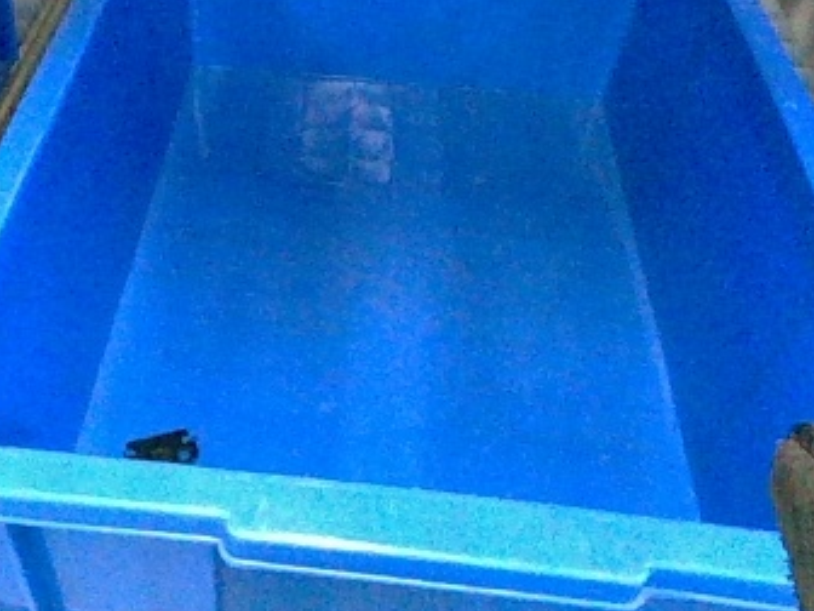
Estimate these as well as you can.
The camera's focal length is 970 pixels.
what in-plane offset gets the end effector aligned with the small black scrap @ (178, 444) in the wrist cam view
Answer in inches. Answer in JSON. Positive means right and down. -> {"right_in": -2.5, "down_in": 10.9}
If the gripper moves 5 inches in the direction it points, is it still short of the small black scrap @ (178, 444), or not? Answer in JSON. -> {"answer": true}
